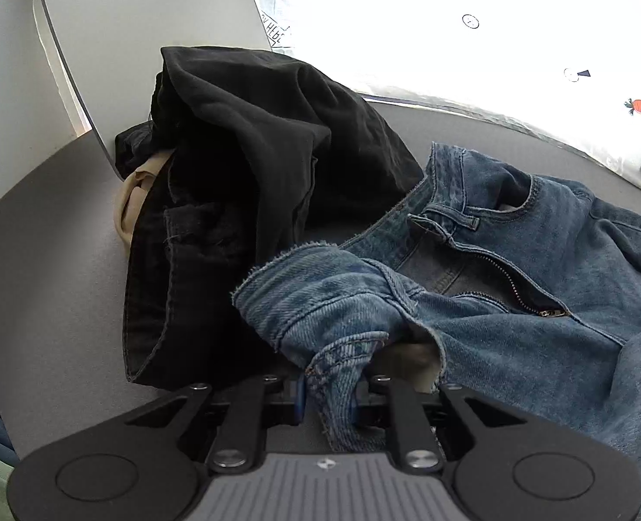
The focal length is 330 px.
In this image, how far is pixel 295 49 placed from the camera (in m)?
0.570

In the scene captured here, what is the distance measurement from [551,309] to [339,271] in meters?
0.203

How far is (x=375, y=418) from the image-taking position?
0.295 feet

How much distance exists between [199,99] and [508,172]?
26.5cm

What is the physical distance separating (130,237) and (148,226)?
4.7cm

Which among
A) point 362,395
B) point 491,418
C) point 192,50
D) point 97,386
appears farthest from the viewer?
point 97,386

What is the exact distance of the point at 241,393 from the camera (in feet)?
0.283

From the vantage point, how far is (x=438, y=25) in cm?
42.8

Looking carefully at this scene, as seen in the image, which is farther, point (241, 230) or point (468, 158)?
point (468, 158)

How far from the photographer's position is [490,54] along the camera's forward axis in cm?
42.2

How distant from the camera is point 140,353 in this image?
18.1cm

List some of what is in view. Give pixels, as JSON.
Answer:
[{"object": "jeans", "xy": [521, 318]}]

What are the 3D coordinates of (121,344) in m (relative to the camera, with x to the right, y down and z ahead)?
(-0.193, 0.077, 0.258)

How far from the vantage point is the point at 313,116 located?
0.205 m

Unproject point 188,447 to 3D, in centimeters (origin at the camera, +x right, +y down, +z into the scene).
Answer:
(-3.3, 4.5, 6.4)

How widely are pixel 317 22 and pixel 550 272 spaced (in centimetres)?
59.7

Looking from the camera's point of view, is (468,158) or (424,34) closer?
(468,158)

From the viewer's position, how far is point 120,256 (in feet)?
1.130
